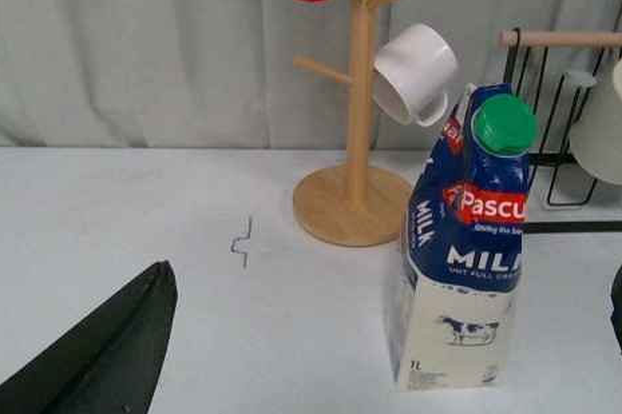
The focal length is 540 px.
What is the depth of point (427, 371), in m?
0.34
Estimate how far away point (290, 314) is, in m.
0.42
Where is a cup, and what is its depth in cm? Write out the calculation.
Location: (413, 66)
Opposite edges: (400, 121), (426, 26)
Size in the image = √((426 − 400)² + (121 − 26)²) = 98 px
True size ≈ 8.9 cm
Distance = focal length × true size / size in the image = 540 × 8.9 / 98 = 49.0 cm
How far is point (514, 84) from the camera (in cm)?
55.2
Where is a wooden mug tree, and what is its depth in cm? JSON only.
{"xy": [352, 203], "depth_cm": 52.4}
